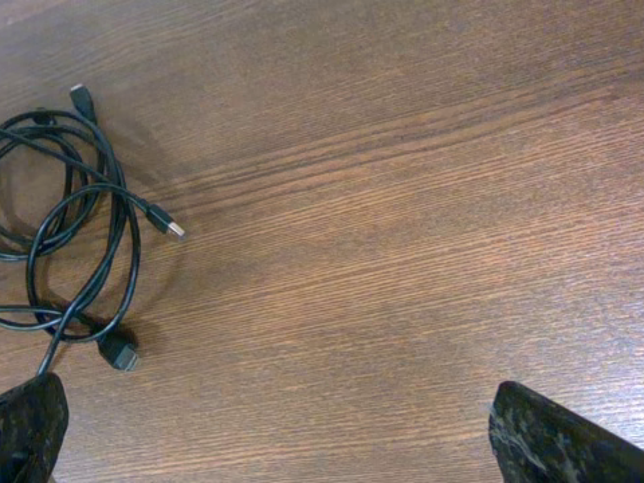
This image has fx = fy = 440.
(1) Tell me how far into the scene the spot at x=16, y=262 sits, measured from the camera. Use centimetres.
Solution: Approx. 34.7 cm
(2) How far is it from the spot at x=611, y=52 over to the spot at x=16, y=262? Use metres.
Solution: Approx. 0.472 m
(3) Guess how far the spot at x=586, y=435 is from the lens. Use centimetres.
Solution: Approx. 7.3 cm
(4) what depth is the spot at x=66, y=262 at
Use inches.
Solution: Approx. 13.3 in
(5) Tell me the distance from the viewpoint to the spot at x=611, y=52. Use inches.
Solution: Approx. 11.8 in
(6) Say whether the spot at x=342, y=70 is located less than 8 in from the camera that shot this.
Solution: No
